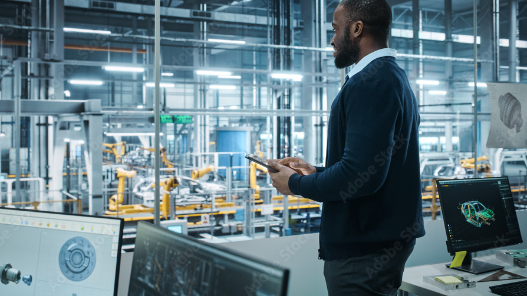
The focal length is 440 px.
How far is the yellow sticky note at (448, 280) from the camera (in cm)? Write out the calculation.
Edge pixels: (435, 279), (460, 280)
Real size ≈ 11.4 cm
Apparent size = √((460 − 435)² + (280 − 279)²) = 25 px
Depth = focal length × real size ÷ apparent size = 440 × 11.4 ÷ 25 = 200.6 cm
